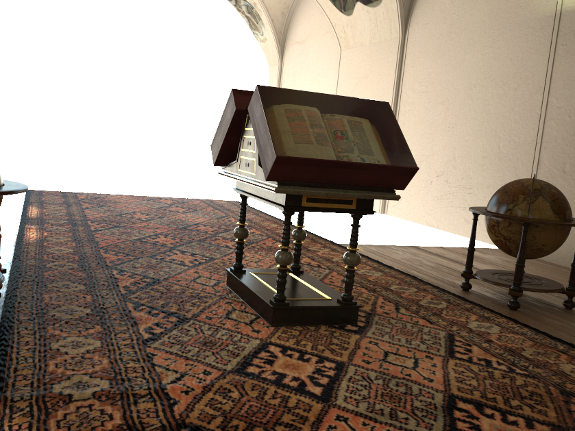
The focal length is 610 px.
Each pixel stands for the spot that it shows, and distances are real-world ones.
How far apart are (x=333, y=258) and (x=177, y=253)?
212 centimetres

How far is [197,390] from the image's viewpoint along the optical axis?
3.60m

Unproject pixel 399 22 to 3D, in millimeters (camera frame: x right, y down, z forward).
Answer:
(2609, -4489, 14182)

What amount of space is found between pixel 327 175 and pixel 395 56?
1056cm

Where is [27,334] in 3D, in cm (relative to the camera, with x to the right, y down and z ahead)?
(-183, 84, 424)

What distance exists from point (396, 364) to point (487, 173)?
26.0 ft

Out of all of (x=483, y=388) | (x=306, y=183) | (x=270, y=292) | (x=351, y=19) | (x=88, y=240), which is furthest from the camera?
(x=351, y=19)

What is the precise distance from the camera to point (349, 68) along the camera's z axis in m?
16.6

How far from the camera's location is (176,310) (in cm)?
514

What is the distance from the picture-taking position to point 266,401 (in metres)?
3.55

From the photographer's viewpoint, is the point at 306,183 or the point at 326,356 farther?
the point at 306,183

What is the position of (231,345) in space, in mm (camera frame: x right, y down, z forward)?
(-412, 954, 4439)

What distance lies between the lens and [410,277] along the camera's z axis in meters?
7.52

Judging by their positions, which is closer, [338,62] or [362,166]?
[362,166]

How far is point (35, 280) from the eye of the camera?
565cm

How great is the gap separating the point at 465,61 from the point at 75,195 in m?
8.31

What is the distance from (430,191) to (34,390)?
35.5 ft

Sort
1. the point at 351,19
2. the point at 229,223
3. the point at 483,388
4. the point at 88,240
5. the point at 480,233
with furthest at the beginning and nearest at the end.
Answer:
1. the point at 351,19
2. the point at 480,233
3. the point at 229,223
4. the point at 88,240
5. the point at 483,388

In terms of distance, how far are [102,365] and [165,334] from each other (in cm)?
75

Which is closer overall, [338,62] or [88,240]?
[88,240]

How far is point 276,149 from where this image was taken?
452 cm

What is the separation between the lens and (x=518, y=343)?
5.21m

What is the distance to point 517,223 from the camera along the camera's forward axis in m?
6.51
